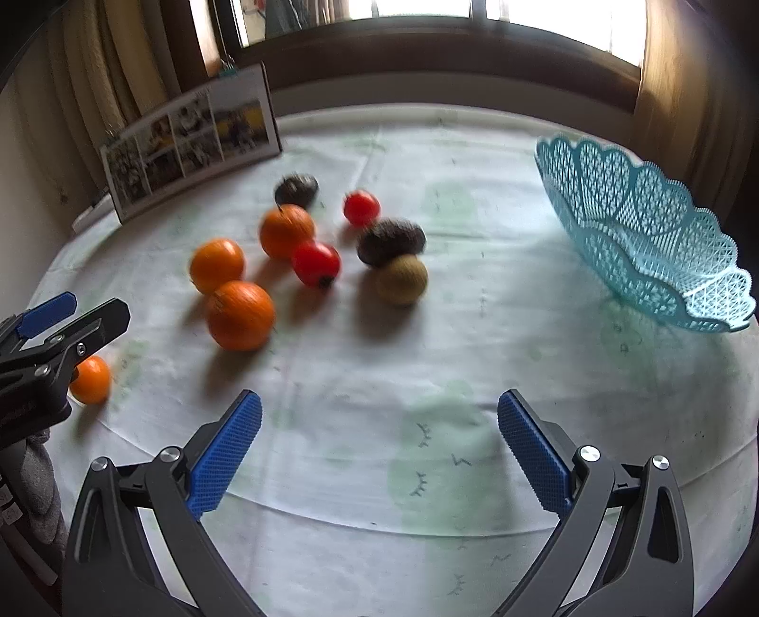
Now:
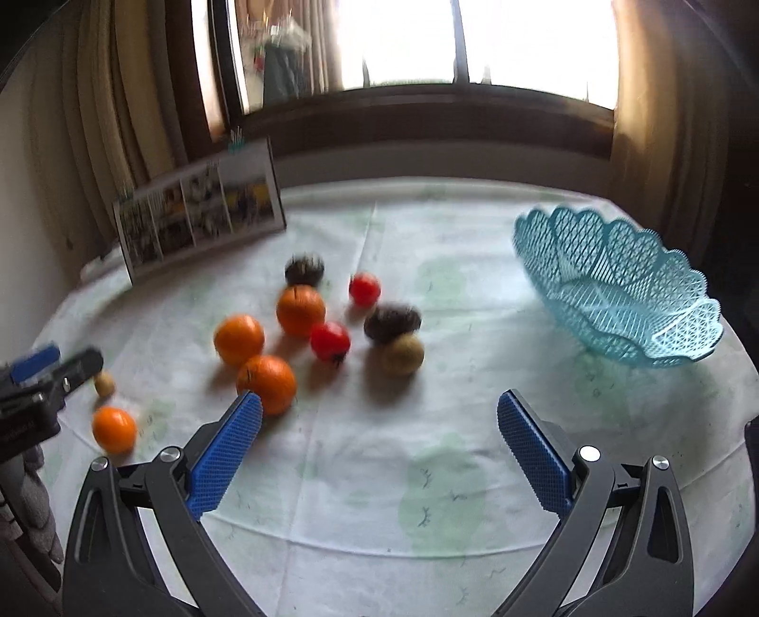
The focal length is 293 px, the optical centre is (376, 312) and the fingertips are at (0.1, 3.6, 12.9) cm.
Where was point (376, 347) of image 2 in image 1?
[371, 271]
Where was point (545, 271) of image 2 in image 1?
[567, 204]
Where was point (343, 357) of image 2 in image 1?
[331, 281]
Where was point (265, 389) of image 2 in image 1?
[236, 320]
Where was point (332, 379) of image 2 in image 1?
[318, 307]
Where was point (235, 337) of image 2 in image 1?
[211, 262]
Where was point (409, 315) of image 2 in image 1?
[411, 234]
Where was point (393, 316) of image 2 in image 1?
[391, 233]
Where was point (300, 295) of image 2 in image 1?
[287, 213]
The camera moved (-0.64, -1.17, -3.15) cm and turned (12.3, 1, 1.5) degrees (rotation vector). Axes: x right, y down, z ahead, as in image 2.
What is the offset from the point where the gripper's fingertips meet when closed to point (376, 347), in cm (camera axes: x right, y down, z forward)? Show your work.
Same point in image 1: (371, 271)
Lens distortion: small
Corrected for the turn = (371, 271) rotated by (-12.3, -1, -1.5) degrees = (366, 334)
Disparity in y = 334 - 347 = -13 px
Pixels from centre = 334 - 312 = 22 px
Depth = (focal length × move down - pixels from centre × move ahead) / disparity = (293 × (-1.17) - 22 × (-3.15)) / (-13) = (-342.81 - (-69.3)) / (-13) = -273.51 / (-13) = 21.0 cm
Right of the camera = (x - centre x) × depth / focal length = (376 - 376) × 21.0 / 293 = 0.0 cm
Down from the camera = (y - centre y) × depth / focal length = (347 - 312) × 21.0 / 293 = 2.5 cm
From the fingertips = (right, down, depth) - fingertips = (0.0, 2.5, 21.0) - (0.1, 3.6, 12.9) = (-0.1, -1.1, 8.1) cm
Between the fingers? no
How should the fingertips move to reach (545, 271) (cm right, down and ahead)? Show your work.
Same point in image 1: (567, 204)
Lens distortion: too large to triangulate
Depth ≈ 23.9 cm
Right of the camera ≈ 15.8 cm
Down from the camera ≈ -3.8 cm
From the fingertips = (right, down, depth) - fingertips = (15.8, -3.8, 23.9) - (0.1, 3.6, 12.9) = (15.7, -7.4, 11.0) cm
Between the fingers? no
